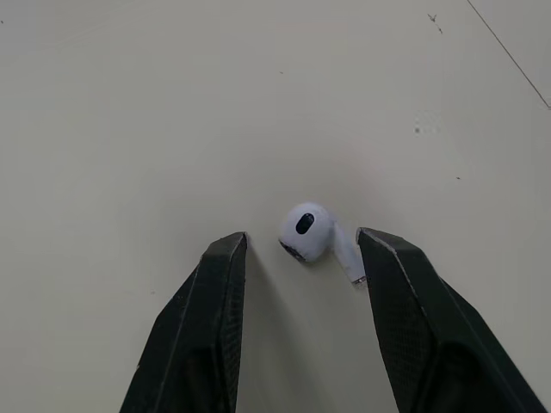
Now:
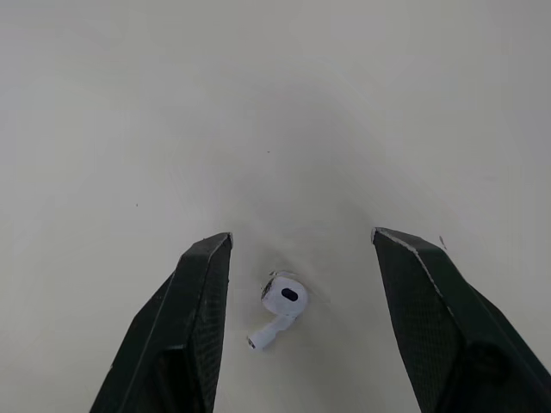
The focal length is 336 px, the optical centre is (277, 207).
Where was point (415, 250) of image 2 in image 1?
on the gripper
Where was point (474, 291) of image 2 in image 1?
on the gripper
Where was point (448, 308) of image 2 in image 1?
on the gripper
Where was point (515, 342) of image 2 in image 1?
on the gripper
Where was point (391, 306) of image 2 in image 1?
on the gripper
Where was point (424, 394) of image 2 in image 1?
on the gripper
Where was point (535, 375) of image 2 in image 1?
on the gripper
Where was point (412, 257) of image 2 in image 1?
on the gripper
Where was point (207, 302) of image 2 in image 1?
on the gripper
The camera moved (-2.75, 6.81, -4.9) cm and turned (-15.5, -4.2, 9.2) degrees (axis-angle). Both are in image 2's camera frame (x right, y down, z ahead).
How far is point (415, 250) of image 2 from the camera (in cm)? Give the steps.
In image 1: it moves with the camera, so can't triangulate
Depth by eye: about 7.6 cm
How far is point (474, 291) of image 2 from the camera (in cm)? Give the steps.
In image 1: it moves with the camera, so can't triangulate
Depth by eye: about 6.6 cm
